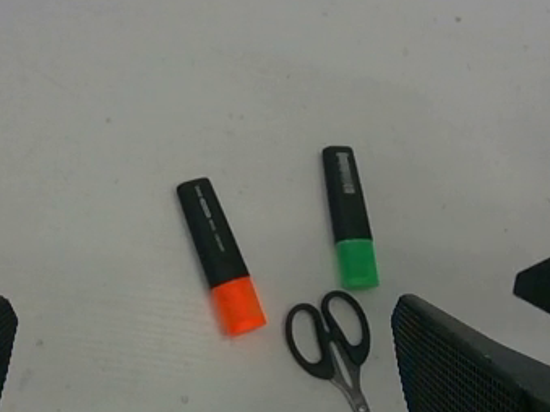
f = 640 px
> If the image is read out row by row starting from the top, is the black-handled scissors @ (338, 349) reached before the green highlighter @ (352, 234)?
no
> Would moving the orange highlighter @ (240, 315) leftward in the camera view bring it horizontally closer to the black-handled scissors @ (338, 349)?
no
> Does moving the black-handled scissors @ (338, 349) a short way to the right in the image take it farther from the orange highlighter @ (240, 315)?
yes
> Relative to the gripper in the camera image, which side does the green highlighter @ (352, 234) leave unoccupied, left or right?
left
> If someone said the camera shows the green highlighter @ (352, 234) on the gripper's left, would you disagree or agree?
disagree
